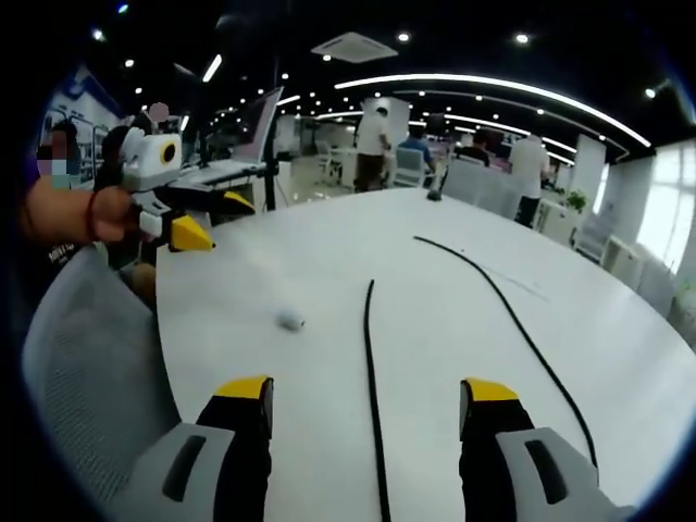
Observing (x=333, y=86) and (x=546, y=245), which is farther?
(x=333, y=86)

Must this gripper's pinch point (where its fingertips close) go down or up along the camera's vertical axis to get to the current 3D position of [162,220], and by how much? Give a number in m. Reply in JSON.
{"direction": "up", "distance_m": 0.113}

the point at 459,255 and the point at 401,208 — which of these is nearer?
the point at 459,255

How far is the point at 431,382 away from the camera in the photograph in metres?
0.225

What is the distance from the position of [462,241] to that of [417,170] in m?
2.722

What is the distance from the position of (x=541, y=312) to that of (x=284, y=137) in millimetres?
6242

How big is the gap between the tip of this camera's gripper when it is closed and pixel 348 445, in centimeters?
9.9

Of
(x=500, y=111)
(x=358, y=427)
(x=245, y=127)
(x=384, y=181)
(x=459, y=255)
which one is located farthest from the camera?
(x=500, y=111)

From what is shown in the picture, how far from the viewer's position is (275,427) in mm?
167

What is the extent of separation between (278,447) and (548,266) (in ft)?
2.458

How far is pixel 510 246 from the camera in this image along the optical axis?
23.59 inches

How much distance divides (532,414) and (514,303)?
22.9 centimetres

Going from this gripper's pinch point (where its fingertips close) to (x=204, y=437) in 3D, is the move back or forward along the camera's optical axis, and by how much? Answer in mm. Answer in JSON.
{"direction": "back", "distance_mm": 78}

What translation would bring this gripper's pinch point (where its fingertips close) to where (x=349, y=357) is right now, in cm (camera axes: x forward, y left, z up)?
(12.6, 1.3, -3.6)

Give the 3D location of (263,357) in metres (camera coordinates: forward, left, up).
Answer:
(0.236, 0.108, -0.098)

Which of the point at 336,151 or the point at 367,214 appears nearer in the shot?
the point at 367,214

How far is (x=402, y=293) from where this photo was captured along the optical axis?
14.29 inches

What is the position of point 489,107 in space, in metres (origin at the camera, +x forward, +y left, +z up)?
(4.206, -3.502, 4.362)

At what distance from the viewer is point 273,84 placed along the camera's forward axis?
1.777ft

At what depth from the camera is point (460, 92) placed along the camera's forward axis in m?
3.963

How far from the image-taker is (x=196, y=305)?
29.1 cm

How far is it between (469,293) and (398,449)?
0.967ft

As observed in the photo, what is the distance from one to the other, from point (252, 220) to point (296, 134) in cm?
587.1

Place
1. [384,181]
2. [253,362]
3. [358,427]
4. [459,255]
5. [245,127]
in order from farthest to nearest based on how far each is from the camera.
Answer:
[384,181] > [245,127] > [459,255] > [253,362] > [358,427]

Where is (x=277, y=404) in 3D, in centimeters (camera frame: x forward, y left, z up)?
(19.0, 7.8, -13.0)

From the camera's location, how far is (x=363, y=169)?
12.203 ft

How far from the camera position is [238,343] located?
247 mm
